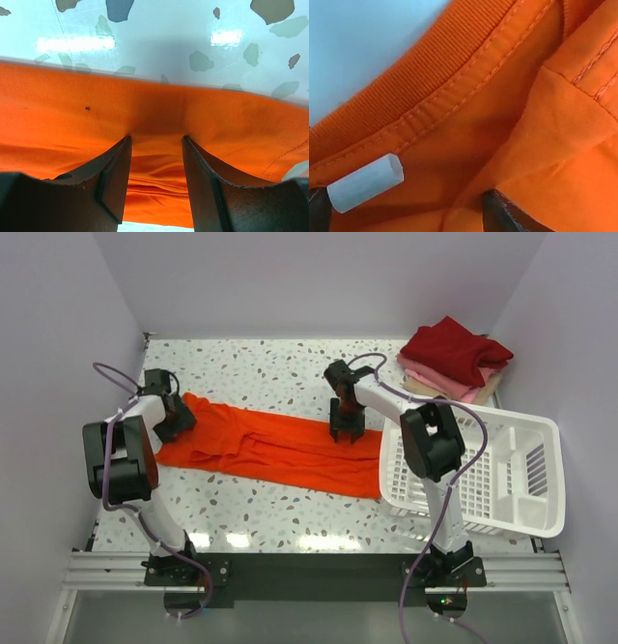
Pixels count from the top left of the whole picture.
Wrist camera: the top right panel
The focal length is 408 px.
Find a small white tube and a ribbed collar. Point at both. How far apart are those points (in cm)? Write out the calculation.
Small white tube: at (366, 182), depth ≈ 13.8 cm
Ribbed collar: at (431, 85), depth ≈ 13.7 cm
Difference across the image ≈ 4.0 cm
Depth difference = 13.8 - 13.7 = 0.1 cm
Total distance = sqrt(difference across the image^2 + depth difference^2) = sqrt(4.0^2 + 0.1^2) = 4.0 cm
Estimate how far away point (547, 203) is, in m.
0.156
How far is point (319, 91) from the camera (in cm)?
13.6
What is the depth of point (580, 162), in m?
0.151
